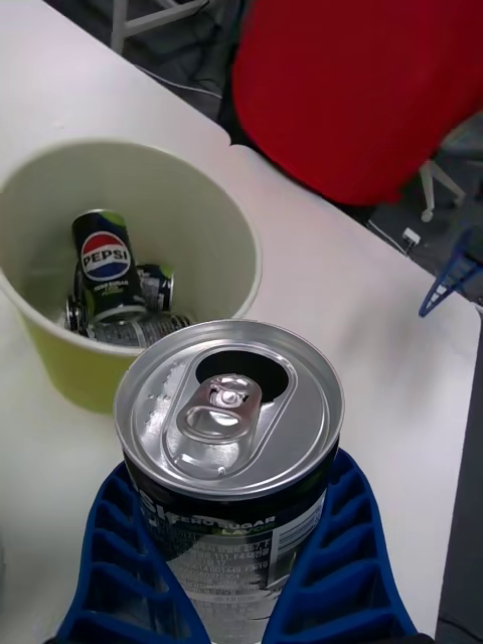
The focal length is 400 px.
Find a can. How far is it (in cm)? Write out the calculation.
Position in the image: (110, 276)
Endpoints: (82, 270), (133, 260)
Size in the image = √((133 - 82)² + (270 - 260)²) = 52 px
Physical size ≈ 4.7 cm
Distance from the camera = focal length × physical size / size in the image = 400 × 4.7 / 52 = 36.2 cm
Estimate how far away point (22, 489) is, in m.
0.387
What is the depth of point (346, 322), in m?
0.640
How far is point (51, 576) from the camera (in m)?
0.364
